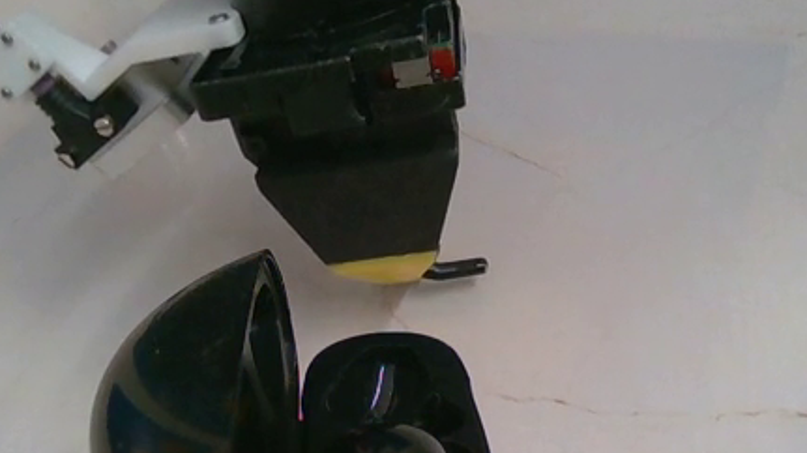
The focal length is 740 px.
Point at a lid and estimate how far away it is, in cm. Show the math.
Position in the image: (197, 403)
Edges: (92, 438), (298, 438)
Apparent size = 298 - 92 = 206 px
Physical size ~ 2.2 cm
Depth = focal length * physical size / apparent size = 740 * 2.2 / 206 = 7.9 cm
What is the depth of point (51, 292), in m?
0.305
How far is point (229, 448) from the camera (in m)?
0.069
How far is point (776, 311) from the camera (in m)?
0.252
